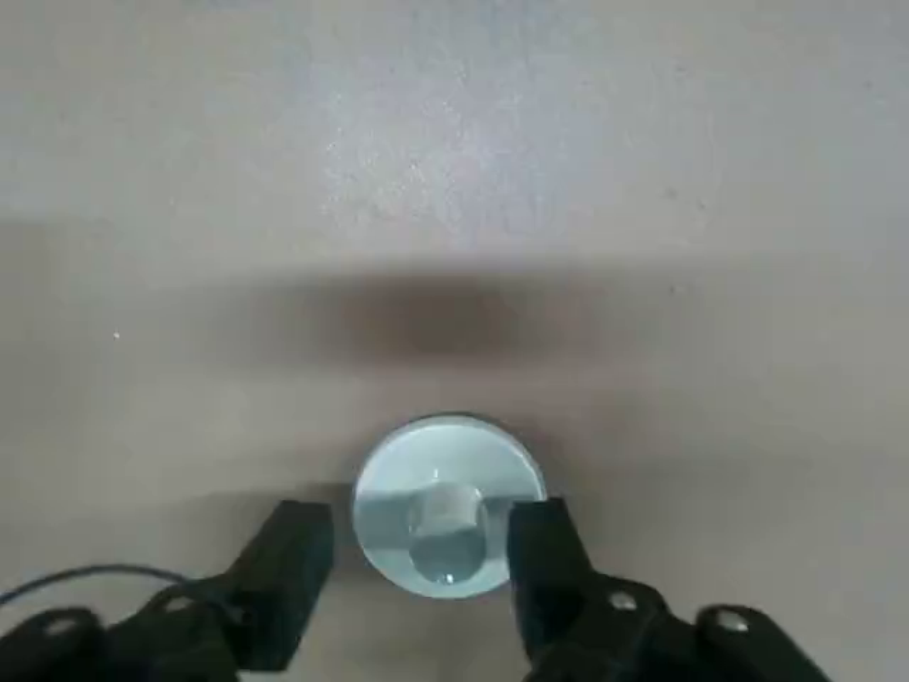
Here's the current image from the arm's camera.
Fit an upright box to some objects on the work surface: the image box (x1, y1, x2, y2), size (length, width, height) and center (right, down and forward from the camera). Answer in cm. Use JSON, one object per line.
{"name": "white round lid", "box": [354, 415, 545, 598], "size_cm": [5.9, 5.3, 1.9], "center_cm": [-0.4, 5.1, 16.8]}

